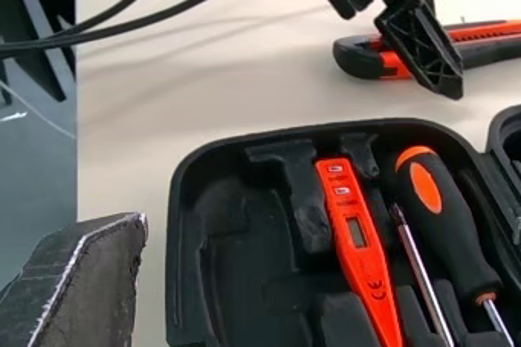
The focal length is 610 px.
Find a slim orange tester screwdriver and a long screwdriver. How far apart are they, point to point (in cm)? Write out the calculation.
Slim orange tester screwdriver: at (355, 234), depth ≈ 25.0 cm
Long screwdriver: at (433, 202), depth ≈ 25.9 cm
Offset in the image plane ≈ 3.7 cm
Depth offset = 25.9 - 25.0 = 0.9 cm
Straight-line distance = sqrt(offset in the image plane^2 + depth offset^2) = sqrt(3.7^2 + 0.9^2) = 3.8 cm
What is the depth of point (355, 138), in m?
0.29
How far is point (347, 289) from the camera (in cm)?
24.7
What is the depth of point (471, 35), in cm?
38.0
